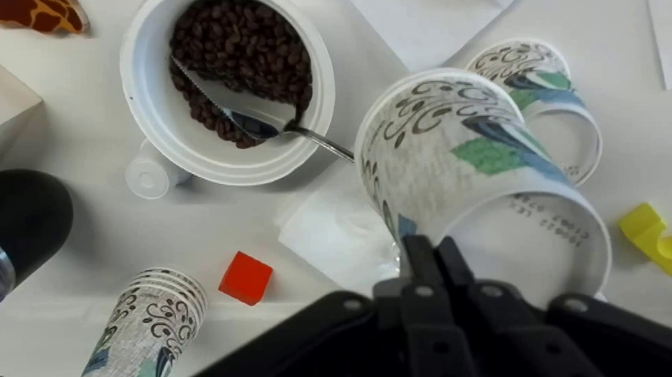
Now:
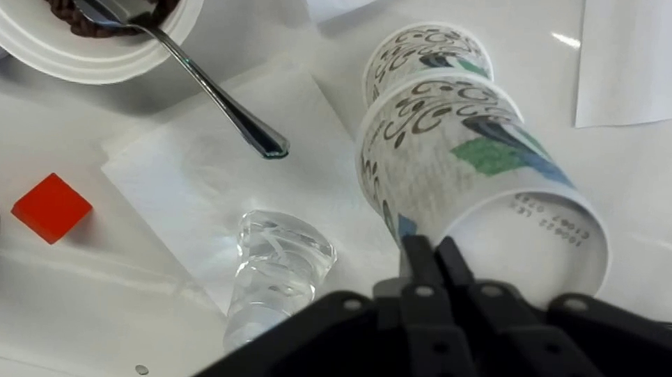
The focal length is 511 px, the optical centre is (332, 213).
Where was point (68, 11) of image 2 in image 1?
[232, 133]
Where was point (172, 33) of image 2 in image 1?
[316, 129]
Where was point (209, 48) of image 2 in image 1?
[339, 128]
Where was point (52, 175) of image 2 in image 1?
[238, 253]
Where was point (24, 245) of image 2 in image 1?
[227, 308]
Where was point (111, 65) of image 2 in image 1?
[276, 165]
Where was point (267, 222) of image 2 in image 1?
hidden
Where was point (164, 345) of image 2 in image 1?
hidden
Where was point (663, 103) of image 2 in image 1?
out of view
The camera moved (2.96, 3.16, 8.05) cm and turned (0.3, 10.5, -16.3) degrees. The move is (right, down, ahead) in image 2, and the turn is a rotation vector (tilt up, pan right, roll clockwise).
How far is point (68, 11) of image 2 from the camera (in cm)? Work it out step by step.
Match in image 1: (232, 133)
Lens distortion: small
With the camera's turn undone = (232, 133) rotated by (-0.3, -10.5, 16.3) degrees = (160, 92)
Parallax in x = 160 - 68 = 92 px
Pixels from centre = 160 - 332 = -172 px
Depth = (focal length · move right - pixels from centre · move ahead) / parallax = (511 · 2.96 - (-172) · 8.05) / 92 = (1512.56 - (-1384.6)) / 92 = 2897.16 / 92 = 31.5 cm
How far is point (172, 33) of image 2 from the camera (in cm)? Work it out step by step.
Match in image 1: (316, 129)
Lens distortion: small
With the camera's turn undone = (316, 129) rotated by (-0.3, -10.5, 16.3) degrees = (247, 116)
Parallax in y = 116 - 33 = 83 px
Pixels from centre = 116 - 213 = -97 px
Depth = (focal length · move down - pixels from centre · move ahead) / parallax = (511 · 3.16 - (-97) · 8.05) / 83 = (1614.76 - (-780.85)) / 83 = 2395.61 / 83 = 28.9 cm
